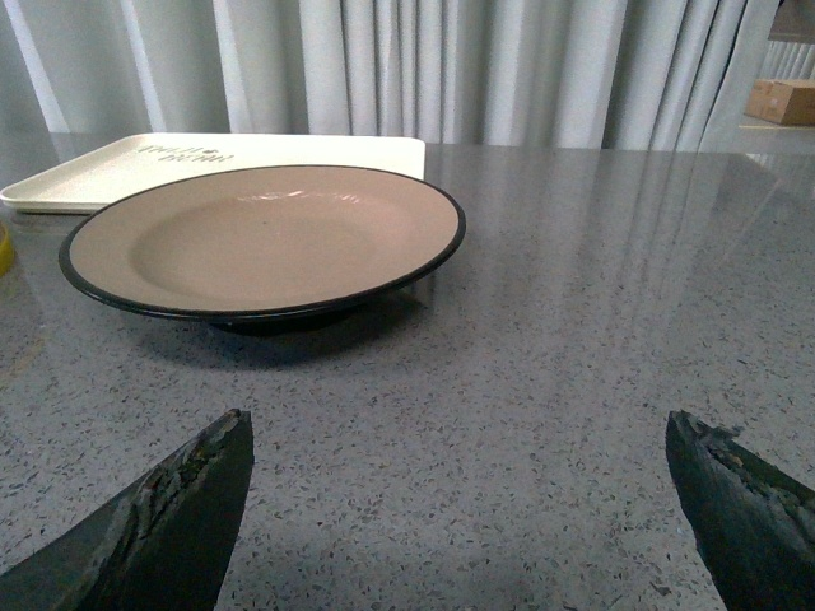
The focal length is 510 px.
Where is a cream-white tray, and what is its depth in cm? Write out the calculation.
Position in the image: (134, 164)
Endpoints: (15, 183), (422, 142)
Apparent span = √((422 - 15)² + (183 - 142)²) = 409 px
Actual span ≈ 43.8 cm
Depth = focal length · actual span / apparent span = 510 · 43.8 / 409 = 54.6 cm
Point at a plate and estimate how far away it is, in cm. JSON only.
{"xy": [293, 241], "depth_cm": 34.7}
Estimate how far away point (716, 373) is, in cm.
25.2
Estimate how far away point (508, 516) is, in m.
0.178
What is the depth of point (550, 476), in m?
0.194
